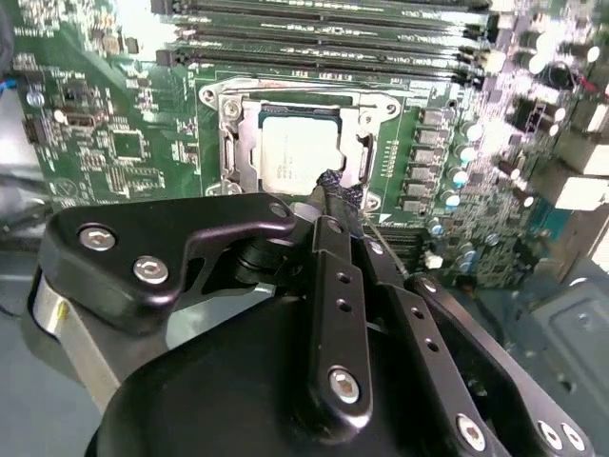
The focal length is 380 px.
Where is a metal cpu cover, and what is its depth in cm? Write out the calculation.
Pixel: (278, 145)
Edge pixels: (293, 195), (301, 83)
Size in the image = √((301 - 293)² + (195 - 83)²) = 112 px
Real size ≈ 5.9 cm
Depth = focal length × real size / size in the image = 380 × 5.9 / 112 = 20.0 cm
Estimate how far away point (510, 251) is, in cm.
24.7
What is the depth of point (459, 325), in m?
0.104
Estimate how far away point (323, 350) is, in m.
0.067
